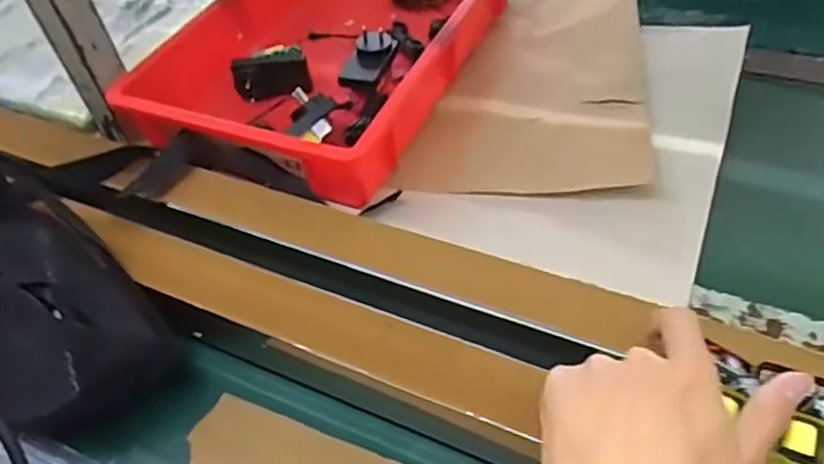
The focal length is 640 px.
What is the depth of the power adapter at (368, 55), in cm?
70.6
